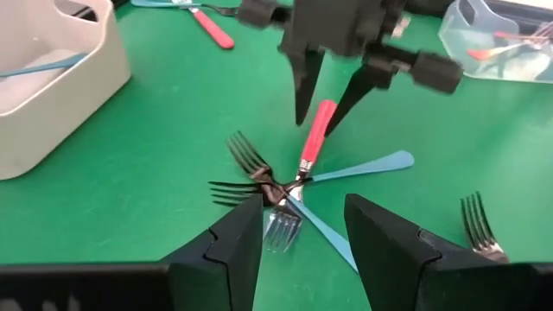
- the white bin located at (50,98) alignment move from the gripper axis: 21.4 centimetres to the left and 2.1 centimetres up
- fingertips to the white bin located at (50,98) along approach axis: 15.2 centimetres
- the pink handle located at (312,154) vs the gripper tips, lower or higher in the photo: higher
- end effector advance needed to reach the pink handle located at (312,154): 16.1 centimetres
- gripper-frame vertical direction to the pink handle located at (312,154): down
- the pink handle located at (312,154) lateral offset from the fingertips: 2.1 centimetres to the right
